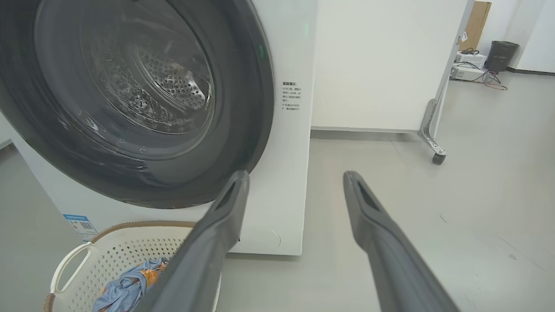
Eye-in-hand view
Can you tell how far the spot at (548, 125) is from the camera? About 131.3 centimetres from the camera.
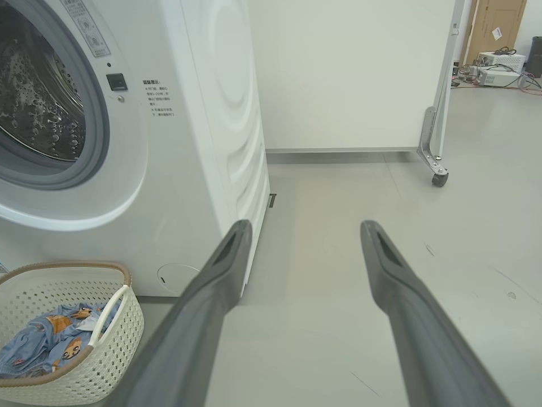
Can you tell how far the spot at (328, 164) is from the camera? About 112.1 centimetres from the camera.
